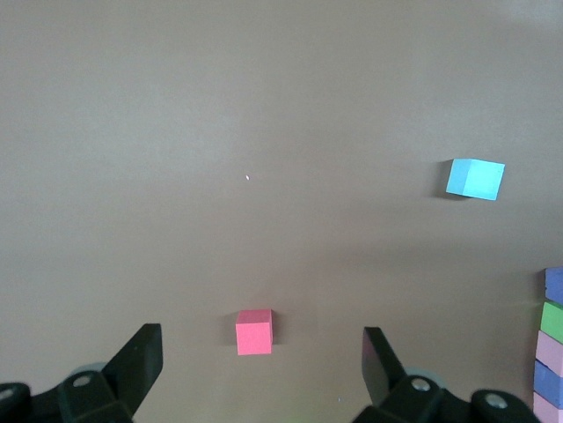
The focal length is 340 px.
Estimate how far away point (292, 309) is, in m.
0.66
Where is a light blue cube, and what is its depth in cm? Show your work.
Pixel: (476, 178)
Opposite edges: (472, 196), (478, 160)
Span in the image = √((478 - 472)² + (196 - 160)²) = 36 px
Real span ≈ 6.0 cm
Distance = focal length × real span / span in the image = 340 × 6.0 / 36 = 56.7 cm
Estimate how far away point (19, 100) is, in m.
0.60
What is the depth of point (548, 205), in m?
0.63
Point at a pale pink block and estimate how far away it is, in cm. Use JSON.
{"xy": [550, 350], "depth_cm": 64.1}
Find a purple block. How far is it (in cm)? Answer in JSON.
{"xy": [548, 383], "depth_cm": 64.9}
